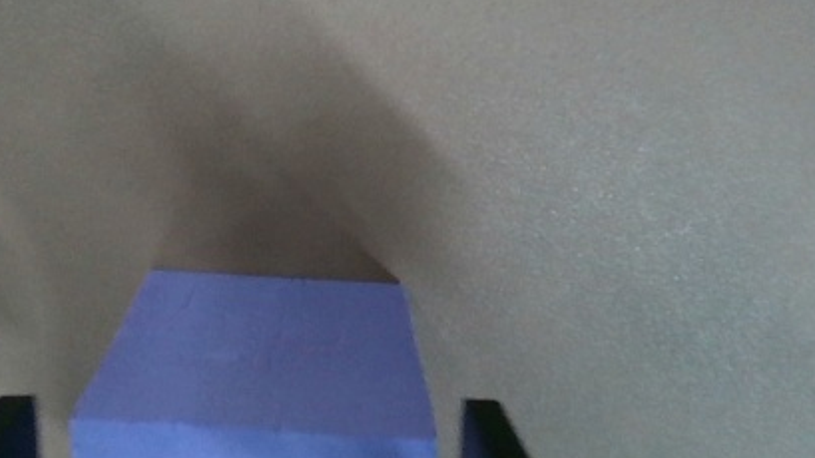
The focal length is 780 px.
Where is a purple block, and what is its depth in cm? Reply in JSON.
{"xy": [254, 437], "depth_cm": 12.5}
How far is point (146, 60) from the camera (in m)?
0.169
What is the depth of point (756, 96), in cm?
16.5
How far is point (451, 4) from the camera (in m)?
0.163
